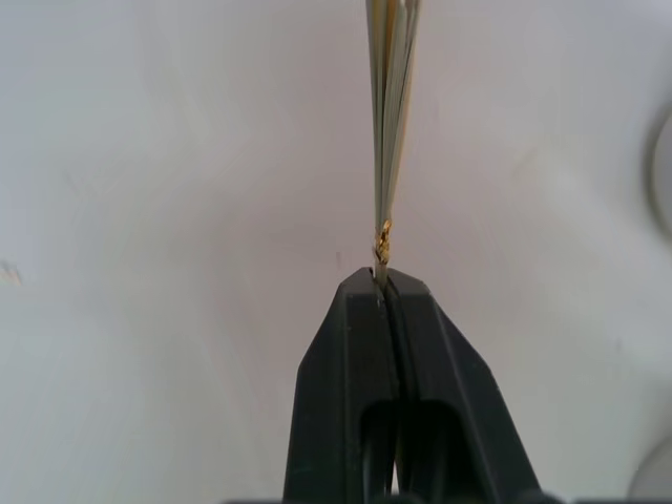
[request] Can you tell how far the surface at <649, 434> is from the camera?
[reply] 17.6 centimeters
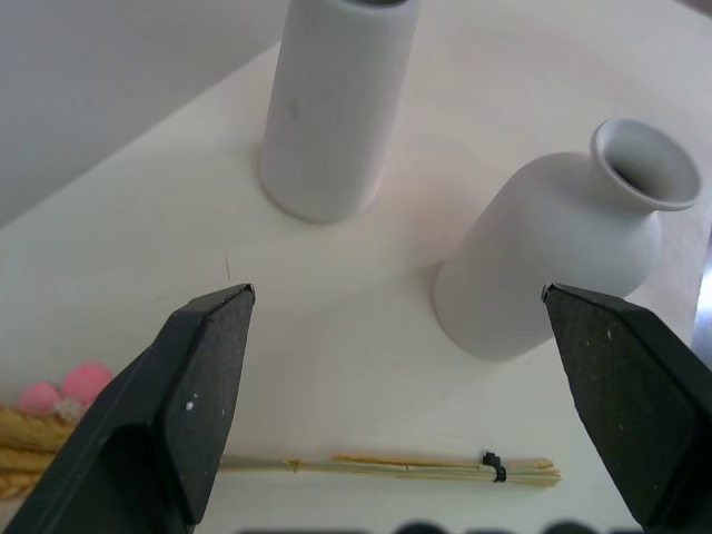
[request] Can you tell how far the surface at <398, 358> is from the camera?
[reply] 25.0 centimeters
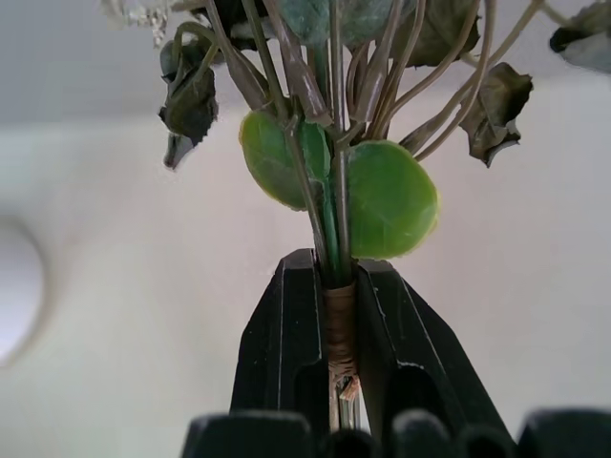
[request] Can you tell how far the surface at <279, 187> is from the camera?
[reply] 8.9 centimeters
